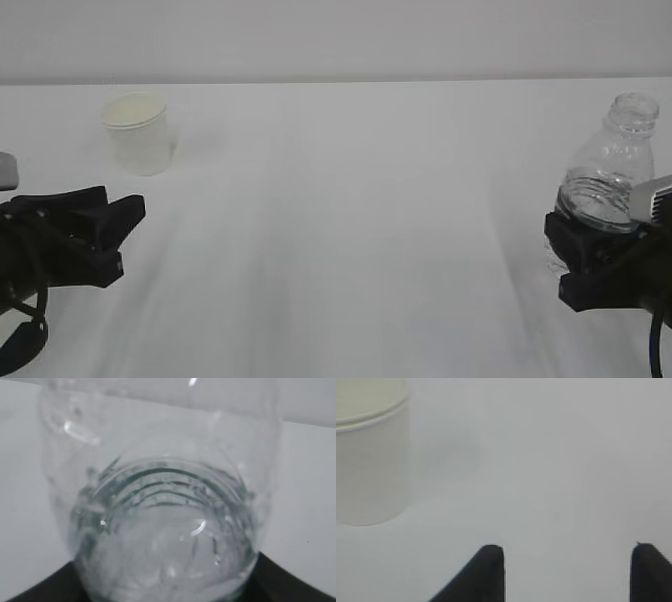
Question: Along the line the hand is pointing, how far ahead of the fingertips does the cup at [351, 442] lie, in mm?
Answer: About 121 millimetres along the axis.

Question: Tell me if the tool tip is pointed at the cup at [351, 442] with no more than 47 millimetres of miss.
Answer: no

